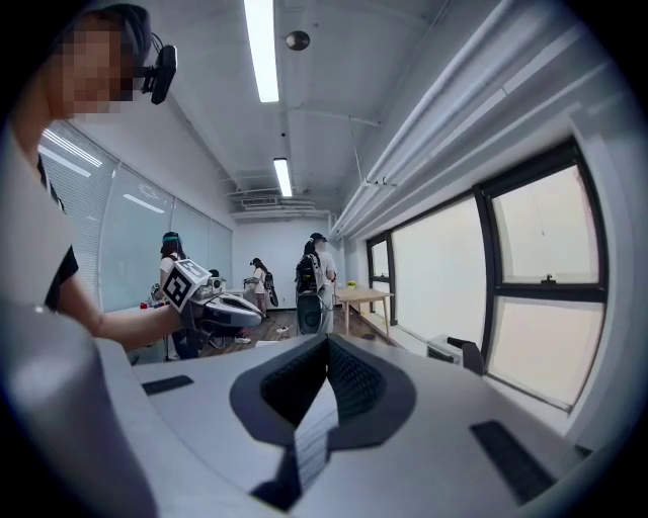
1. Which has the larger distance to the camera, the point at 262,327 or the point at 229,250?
point at 229,250
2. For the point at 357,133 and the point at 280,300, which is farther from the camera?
point at 280,300
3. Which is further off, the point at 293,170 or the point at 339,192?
point at 339,192
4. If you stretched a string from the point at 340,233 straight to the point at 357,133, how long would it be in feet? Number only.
6.8
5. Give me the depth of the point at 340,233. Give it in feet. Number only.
11.5
